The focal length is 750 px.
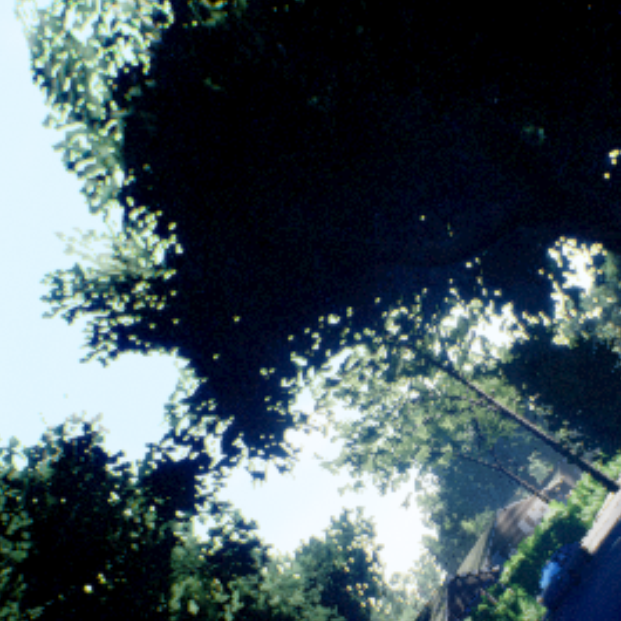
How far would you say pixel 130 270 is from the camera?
118 feet

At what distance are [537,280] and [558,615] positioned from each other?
636 inches

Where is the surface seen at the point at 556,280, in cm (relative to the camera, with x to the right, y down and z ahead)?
(1232, -145, 3688)

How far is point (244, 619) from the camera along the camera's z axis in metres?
50.9

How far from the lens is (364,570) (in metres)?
56.4

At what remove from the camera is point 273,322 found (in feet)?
108

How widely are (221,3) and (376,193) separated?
1051cm

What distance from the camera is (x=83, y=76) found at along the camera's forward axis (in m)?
34.6

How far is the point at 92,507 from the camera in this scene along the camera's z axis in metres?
32.0

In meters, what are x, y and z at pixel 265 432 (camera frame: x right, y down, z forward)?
(-1.80, 5.38, 32.56)

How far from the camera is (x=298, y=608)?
166 ft

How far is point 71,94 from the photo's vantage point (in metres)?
32.8

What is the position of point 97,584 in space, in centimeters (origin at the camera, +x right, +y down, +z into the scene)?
(-901, 1191, 3268)

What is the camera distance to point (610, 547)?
29.7m
